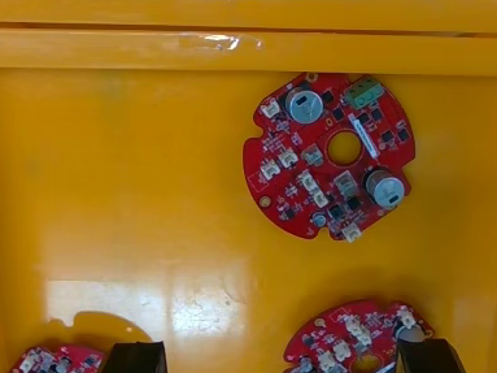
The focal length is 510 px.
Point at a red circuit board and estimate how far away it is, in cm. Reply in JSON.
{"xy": [293, 176], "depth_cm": 26.3}
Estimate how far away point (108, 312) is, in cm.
30.1
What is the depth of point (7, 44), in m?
0.19
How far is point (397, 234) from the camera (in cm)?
29.1
